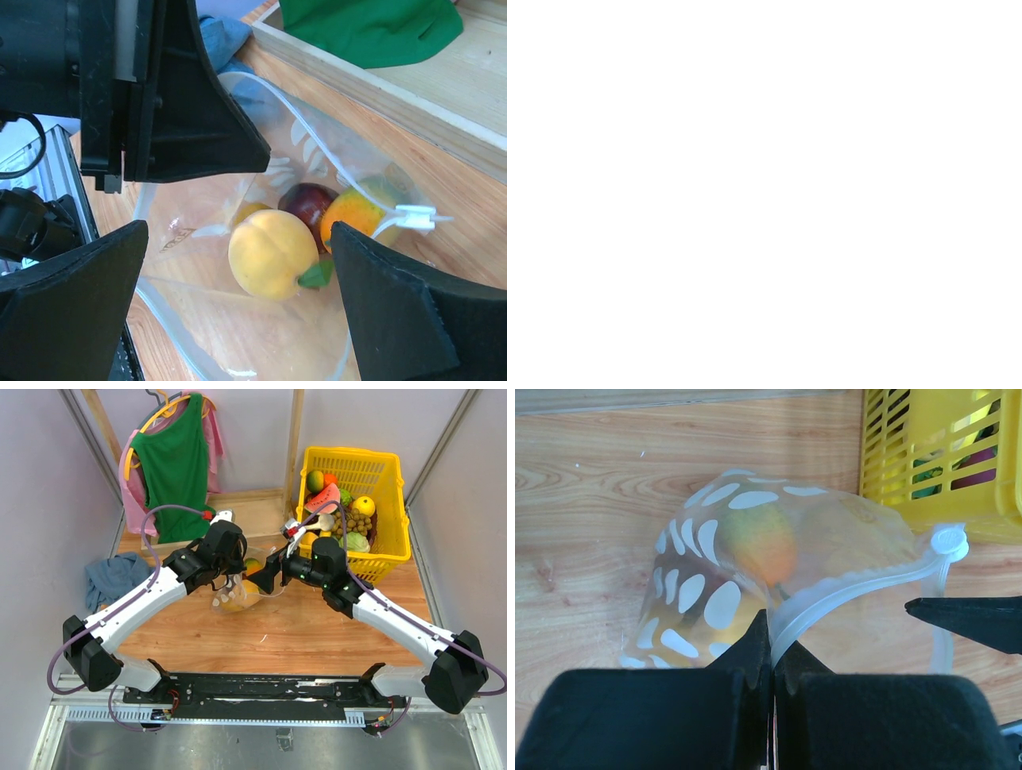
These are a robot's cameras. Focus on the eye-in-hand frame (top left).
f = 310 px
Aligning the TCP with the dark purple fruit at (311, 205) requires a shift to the right.
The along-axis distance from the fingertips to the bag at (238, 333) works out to 22 mm.
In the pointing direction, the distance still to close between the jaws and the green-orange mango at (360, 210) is 72 mm.
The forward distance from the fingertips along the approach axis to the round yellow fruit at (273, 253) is 44 mm.
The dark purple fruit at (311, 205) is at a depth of 293 mm.
